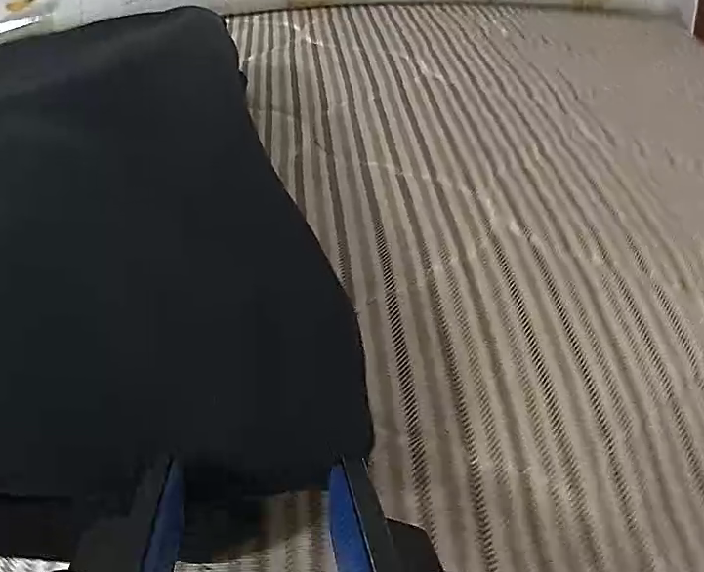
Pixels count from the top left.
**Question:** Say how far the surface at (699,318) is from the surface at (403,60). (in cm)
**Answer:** 24.9 centimeters

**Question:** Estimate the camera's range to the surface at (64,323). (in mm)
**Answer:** 136 millimeters

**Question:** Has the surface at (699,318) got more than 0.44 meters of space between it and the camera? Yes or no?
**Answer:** no

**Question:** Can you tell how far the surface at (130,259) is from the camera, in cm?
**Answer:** 15.1 centimeters

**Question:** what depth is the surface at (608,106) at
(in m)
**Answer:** 0.324 meters

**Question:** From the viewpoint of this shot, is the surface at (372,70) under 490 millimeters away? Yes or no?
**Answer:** yes

